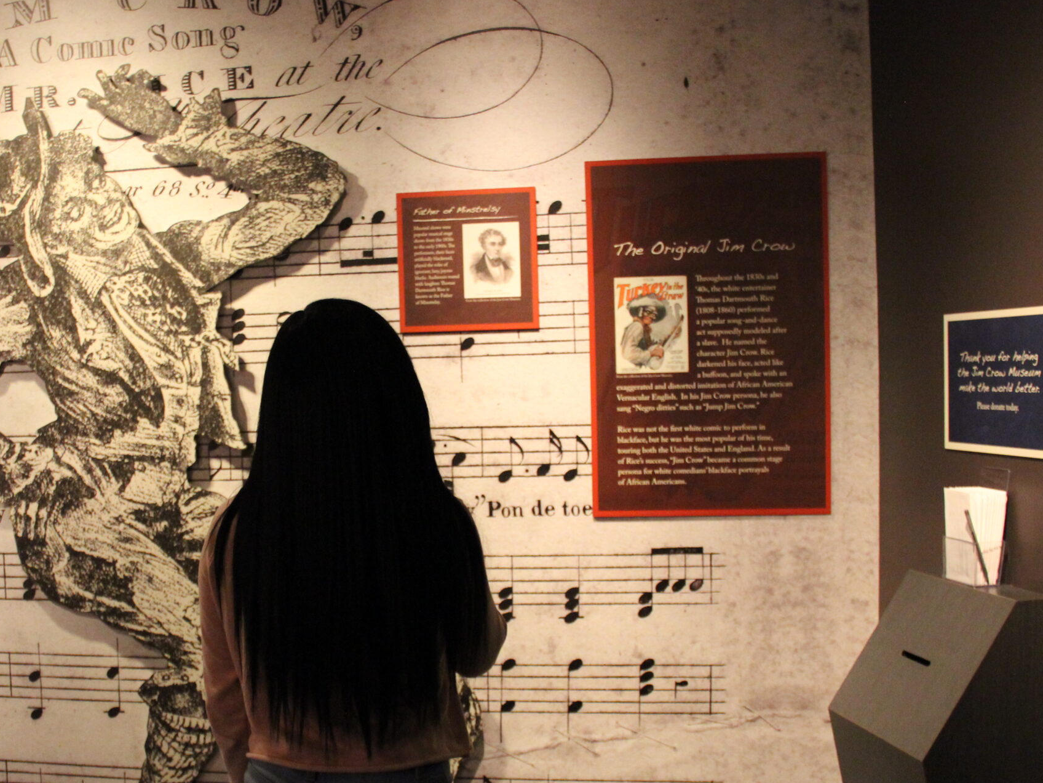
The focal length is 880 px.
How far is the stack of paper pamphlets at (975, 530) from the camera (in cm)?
170.3
